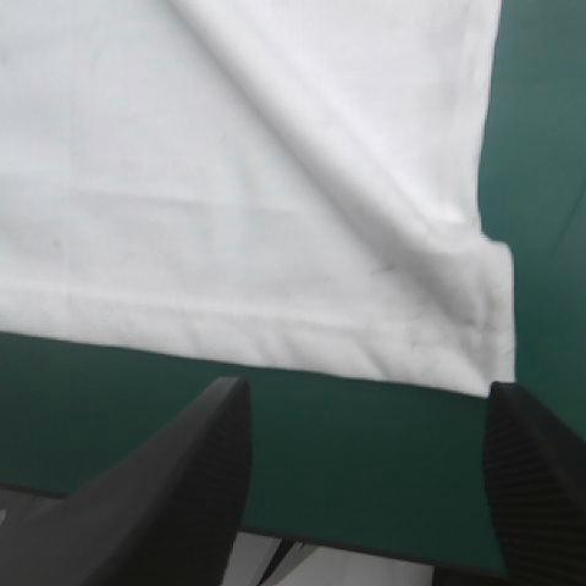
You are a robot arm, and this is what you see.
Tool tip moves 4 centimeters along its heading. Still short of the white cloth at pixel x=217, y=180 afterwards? yes
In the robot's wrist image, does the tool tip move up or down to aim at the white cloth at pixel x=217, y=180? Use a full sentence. The gripper, to aim squarely at the white cloth at pixel x=217, y=180, must move in the image up.
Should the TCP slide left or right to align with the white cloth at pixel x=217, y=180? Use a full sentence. The side of the gripper that the white cloth at pixel x=217, y=180 is on is the left.
